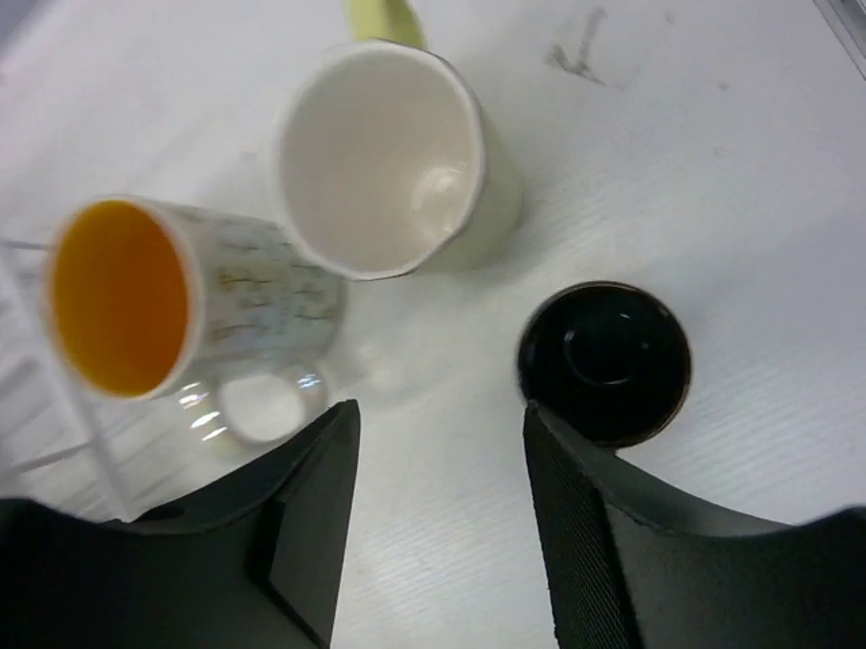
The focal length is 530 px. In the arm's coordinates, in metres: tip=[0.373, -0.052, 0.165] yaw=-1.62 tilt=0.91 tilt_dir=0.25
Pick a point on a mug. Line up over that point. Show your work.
Mug: pixel (172, 298)
Where the gripper would land: (540, 359)
Gap right in the picture ≈ -0.174 m
Gap up in the picture ≈ 0.032 m
Picture right, in the arm's axes = (cos(yaw), sin(yaw)) = (cos(-1.62), sin(-1.62)) = (-0.049, -0.999)
Picture up, in the arm's axes = (-sin(yaw), cos(yaw)) = (0.999, -0.049)
Move = gap right * picture right + gap up * picture up = -0.174 * (-0.049, -0.999) + 0.032 * (0.999, -0.049) = (0.040, 0.172) m
New position = tip + move = (0.373, -0.052) + (0.040, 0.172) = (0.413, 0.120) m
Distance to move = sqrt(0.040^2 + 0.172^2) = 0.177 m
Already lined up (within 0.02 m)? 0.177 >= 0.02, so no
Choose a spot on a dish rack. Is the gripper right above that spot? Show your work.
Dish rack: pixel (61, 436)
Where the gripper would land: (540, 359)
Gap right in the picture ≈ -0.369 m
Gap up in the picture ≈ -0.069 m
Picture right, in the arm's axes = (cos(yaw), sin(yaw)) = (cos(-1.62), sin(-1.62)) = (-0.049, -0.999)
Picture up, in the arm's axes = (-sin(yaw), cos(yaw)) = (0.999, -0.049)
Move = gap right * picture right + gap up * picture up = -0.369 * (-0.049, -0.999) + (-0.069) * (0.999, -0.049) = (-0.051, 0.372) m
New position = tip + move = (0.373, -0.052) + (-0.051, 0.372) = (0.322, 0.320) m
Distance to move = sqrt((-0.051)^2 + 0.372^2) = 0.375 m
Lined up (within 0.02 m)? 0.375 >= 0.02, so no
